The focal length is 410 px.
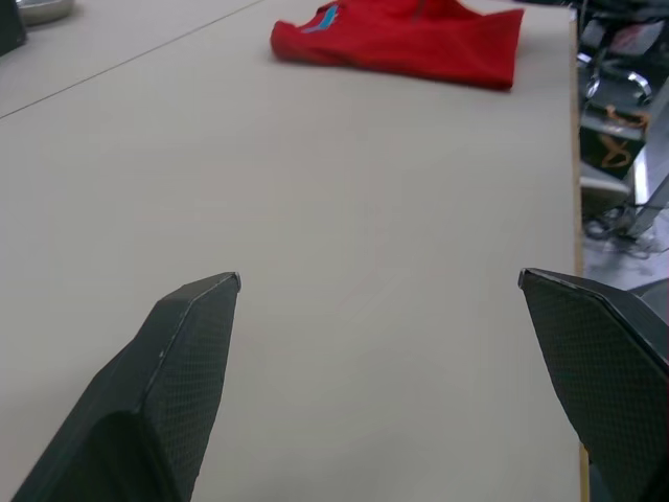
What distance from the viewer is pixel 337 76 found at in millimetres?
377

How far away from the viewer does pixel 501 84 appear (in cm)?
36.4

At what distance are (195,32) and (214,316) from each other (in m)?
0.48

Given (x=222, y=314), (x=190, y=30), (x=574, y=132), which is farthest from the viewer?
(x=190, y=30)

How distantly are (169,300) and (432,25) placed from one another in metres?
0.45

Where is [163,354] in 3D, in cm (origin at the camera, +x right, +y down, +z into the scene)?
(-2.5, 1.5, 6.2)

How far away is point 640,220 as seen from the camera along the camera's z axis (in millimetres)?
1142

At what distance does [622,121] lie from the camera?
123.0cm

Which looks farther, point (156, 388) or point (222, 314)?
point (222, 314)

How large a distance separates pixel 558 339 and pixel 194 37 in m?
0.49

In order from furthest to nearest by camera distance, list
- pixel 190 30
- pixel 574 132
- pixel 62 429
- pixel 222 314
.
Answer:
pixel 190 30 → pixel 574 132 → pixel 222 314 → pixel 62 429

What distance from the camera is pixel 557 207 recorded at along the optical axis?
0.24 m

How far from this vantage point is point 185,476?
0.07 meters

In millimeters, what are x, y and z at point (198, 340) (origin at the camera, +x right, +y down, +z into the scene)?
(-23, 16, 72)

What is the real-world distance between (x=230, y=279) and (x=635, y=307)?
0.08 metres

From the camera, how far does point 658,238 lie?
119.3 cm

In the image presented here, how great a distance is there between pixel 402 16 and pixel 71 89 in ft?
1.16

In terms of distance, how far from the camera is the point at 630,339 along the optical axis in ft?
0.21

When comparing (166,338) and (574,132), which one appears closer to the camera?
(166,338)

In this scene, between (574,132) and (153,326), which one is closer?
(153,326)

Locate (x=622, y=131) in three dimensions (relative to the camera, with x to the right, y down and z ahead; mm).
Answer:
(855, -352, 1188)

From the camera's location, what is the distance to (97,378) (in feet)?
0.20
